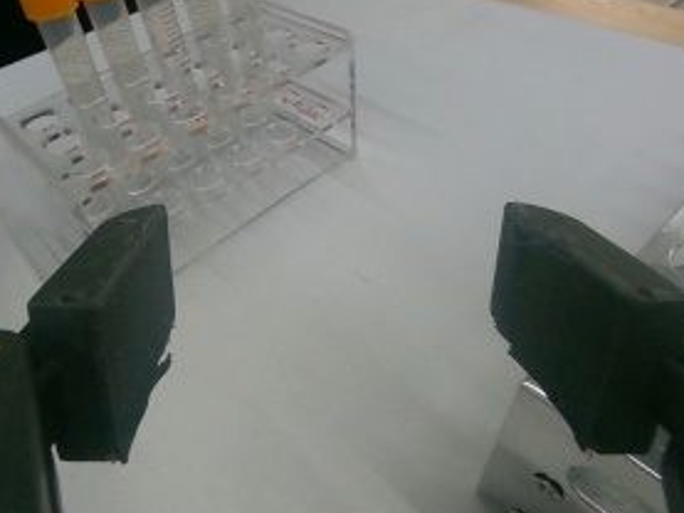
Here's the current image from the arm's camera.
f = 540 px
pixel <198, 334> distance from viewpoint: 23.2 cm
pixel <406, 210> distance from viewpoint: 27.7 cm
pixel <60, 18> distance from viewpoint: 20.7 cm
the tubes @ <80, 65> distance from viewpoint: 22.4 cm
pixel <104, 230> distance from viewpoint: 8.9 cm
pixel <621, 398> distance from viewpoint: 7.7 cm
